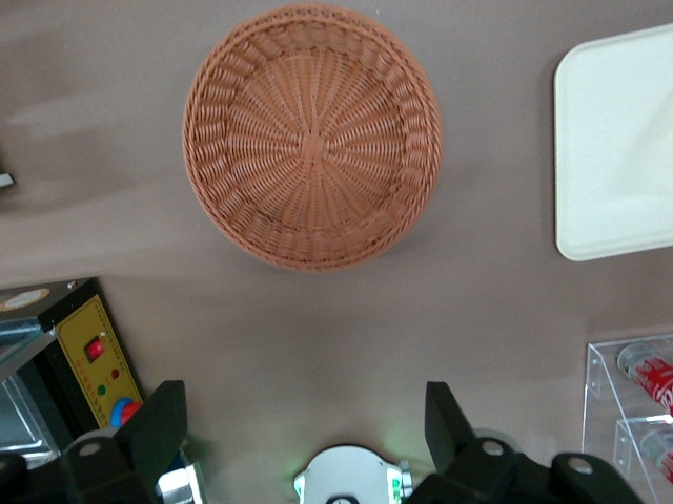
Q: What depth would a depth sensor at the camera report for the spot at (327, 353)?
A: From the viewpoint of this photo, the spot at (327, 353) is 624 millimeters away.
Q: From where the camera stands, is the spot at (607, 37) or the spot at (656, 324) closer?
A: Between the spot at (607, 37) and the spot at (656, 324), the one closer to the camera is the spot at (607, 37).
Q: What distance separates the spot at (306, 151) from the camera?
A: From the lens, the spot at (306, 151) is about 501 millimeters away.
